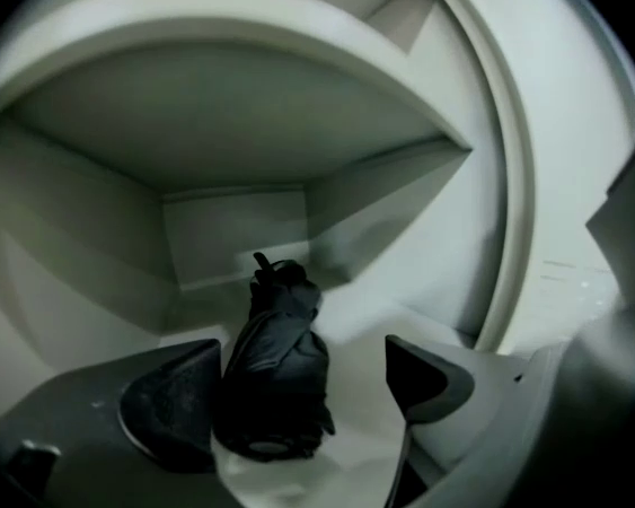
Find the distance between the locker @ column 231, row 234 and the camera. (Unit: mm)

332 mm.

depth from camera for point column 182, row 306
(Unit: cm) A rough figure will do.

24 cm.

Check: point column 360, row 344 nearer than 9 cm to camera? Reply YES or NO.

NO.

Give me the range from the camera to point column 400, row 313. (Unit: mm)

210 mm.

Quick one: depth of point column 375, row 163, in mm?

218 mm.

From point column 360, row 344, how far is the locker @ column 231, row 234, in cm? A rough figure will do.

31 cm.

